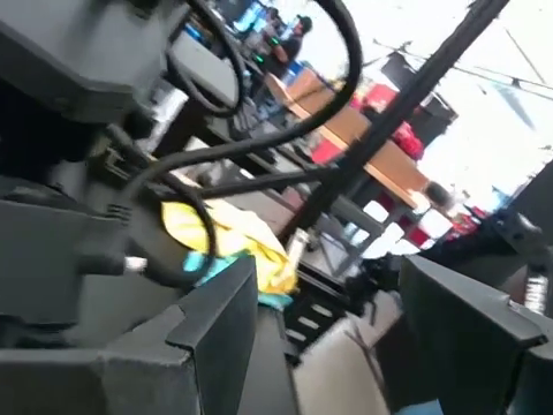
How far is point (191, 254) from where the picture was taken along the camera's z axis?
1.865 ft

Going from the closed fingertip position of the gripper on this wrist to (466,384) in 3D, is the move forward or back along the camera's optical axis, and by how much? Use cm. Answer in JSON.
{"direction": "back", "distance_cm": 3.8}

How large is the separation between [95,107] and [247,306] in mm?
97

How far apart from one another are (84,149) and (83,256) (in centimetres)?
7.0

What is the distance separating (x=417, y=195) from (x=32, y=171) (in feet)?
9.018

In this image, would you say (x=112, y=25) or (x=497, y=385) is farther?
(x=112, y=25)

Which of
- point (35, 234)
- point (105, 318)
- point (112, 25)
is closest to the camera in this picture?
point (35, 234)

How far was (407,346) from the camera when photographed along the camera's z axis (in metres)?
2.315

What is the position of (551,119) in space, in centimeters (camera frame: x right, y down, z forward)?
(304.1, -97.6, 397.3)

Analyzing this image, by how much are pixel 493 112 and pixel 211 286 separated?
196.85 inches

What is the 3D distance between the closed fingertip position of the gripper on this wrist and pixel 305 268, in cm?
70.8

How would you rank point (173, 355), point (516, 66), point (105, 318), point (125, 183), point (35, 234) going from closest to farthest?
point (173, 355) < point (35, 234) < point (105, 318) < point (125, 183) < point (516, 66)

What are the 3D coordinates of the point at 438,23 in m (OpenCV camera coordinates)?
(1.601, -1.817, 3.616)

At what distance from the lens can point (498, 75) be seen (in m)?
4.194

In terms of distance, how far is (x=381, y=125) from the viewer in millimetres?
620

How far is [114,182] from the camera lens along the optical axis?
599mm

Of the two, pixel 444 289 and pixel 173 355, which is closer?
pixel 173 355

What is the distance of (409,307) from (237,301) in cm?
4.4

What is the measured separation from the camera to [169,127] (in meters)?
1.023

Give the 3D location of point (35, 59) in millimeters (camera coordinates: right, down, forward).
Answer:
(-76, -46, 120)

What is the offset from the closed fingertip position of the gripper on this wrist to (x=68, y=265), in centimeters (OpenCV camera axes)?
(-7.5, -0.3, 0.1)

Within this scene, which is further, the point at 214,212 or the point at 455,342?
the point at 214,212

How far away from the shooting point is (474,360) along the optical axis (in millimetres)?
68

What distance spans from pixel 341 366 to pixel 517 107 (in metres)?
3.669

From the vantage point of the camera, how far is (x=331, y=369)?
2.130 metres

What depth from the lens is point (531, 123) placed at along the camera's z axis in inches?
159.31

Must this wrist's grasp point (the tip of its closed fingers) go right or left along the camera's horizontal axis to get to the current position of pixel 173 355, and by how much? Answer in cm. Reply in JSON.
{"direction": "left", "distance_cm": 3.0}
